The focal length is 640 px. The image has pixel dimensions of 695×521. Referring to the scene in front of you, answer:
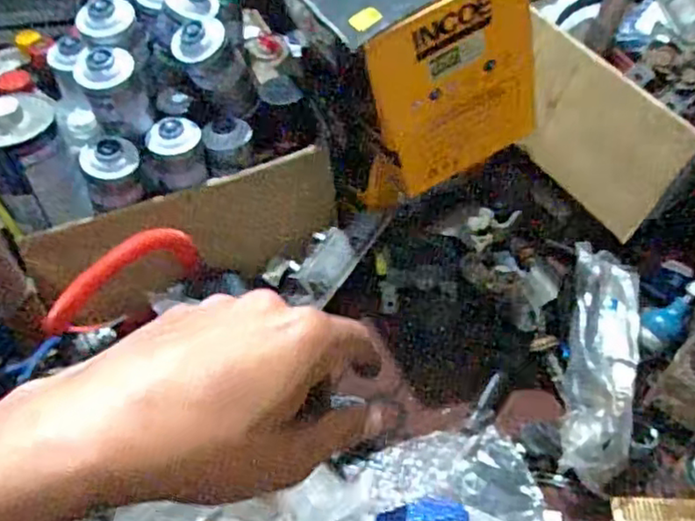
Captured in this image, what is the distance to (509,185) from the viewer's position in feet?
2.749

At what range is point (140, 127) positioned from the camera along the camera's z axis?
73.0 cm

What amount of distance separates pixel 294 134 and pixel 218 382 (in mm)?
650

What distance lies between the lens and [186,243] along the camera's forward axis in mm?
731

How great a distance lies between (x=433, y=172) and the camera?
0.766 metres

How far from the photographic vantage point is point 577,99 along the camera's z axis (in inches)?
30.92

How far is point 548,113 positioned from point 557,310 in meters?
0.248

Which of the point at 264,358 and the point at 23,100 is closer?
the point at 264,358

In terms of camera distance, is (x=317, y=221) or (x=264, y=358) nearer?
(x=264, y=358)

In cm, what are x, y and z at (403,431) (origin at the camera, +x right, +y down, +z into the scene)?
(6.6, 20.6, 77.3)

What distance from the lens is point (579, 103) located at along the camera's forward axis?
78.5 centimetres

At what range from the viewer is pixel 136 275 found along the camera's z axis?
2.279 feet

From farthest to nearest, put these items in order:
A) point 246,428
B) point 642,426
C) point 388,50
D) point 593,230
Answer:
point 593,230
point 642,426
point 388,50
point 246,428

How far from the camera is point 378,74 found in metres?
0.623

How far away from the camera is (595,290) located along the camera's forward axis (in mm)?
774

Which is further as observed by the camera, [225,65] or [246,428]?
[225,65]

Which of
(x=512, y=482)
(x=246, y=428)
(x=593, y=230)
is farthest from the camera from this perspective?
(x=593, y=230)

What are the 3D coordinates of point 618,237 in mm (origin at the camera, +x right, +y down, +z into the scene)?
(329, -28, 793)

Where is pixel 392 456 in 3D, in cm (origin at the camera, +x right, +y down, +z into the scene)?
(5.1, 22.5, 73.9)

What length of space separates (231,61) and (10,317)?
37.2cm

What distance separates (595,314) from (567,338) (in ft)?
0.141

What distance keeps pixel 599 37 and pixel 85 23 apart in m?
0.648

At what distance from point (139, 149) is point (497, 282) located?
1.506ft
